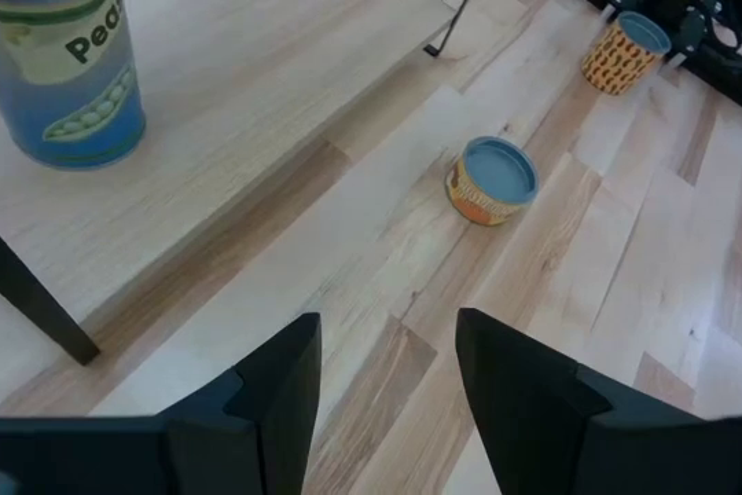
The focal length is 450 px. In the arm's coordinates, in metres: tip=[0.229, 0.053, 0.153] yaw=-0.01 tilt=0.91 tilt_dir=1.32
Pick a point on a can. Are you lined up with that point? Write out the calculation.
Can: pixel (47, 46)
Spot straight below the gripper: (278, 430)
Error right in the image ~ -0.121 m
Error up in the image ~ 0.121 m
Image right, in the arm's axes = (cos(yaw), sin(yaw)) = (cos(-0.01), sin(-0.01)) = (1.000, -0.010)
Image up, in the arm's axes = (-sin(yaw), cos(yaw)) = (0.010, 1.000)
Move = error right * image right + error up * image up = -0.121 * (1.000, -0.010) + 0.121 * (0.010, 1.000) = (-0.120, 0.122) m
New position = tip + move = (0.229, 0.053) + (-0.120, 0.122) = (0.109, 0.175) m
Length of the move = sqrt((-0.120)**2 + 0.122**2) = 0.171 m
Lined up (within 0.02 m)? 0.171 >= 0.02, so no
